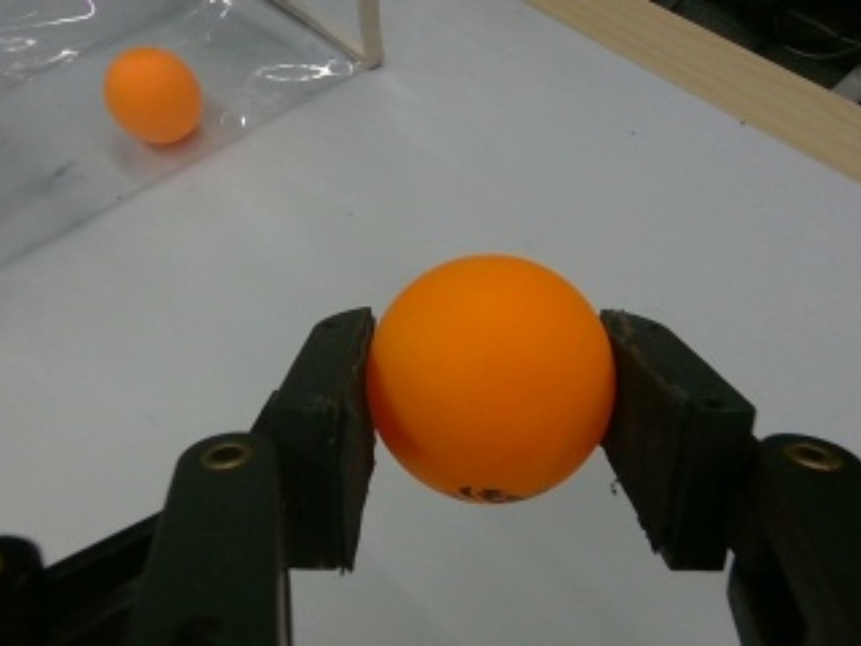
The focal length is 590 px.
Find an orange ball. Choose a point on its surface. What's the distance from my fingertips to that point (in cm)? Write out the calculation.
Where the fingertips would meet: at (483, 356), depth: about 11.2 cm
Orange ball: at (152, 87), depth: about 24.6 cm
Forward = object depth - fingertip depth = 24.6 - 11.2 = 13.4 cm
Right of the fingertips: about -13.0 cm
Down from the fingertips: about -10.6 cm
Total distance = sqrt(forward^2 + right^2 + down^2) = sqrt(13.4^2 + (-13.0)^2 + (-10.6)^2) = 21.5 cm
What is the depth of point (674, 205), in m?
0.27
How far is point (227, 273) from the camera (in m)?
0.24
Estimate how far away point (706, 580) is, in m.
0.18
